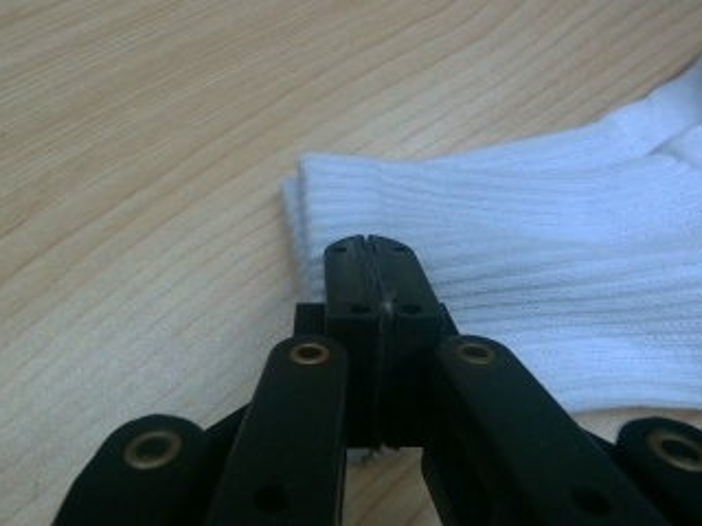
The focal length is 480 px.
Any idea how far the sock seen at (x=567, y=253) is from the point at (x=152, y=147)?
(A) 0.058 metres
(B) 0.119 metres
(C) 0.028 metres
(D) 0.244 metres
(B)
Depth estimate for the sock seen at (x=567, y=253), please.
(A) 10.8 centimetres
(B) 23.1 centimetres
(A)
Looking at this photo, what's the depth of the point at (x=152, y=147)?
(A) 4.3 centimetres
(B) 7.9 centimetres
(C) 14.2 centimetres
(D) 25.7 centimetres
(C)
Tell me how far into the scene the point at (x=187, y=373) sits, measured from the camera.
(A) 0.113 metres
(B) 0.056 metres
(A)
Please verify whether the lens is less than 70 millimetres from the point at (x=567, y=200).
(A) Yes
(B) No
(B)
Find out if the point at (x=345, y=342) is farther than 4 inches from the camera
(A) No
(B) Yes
(A)
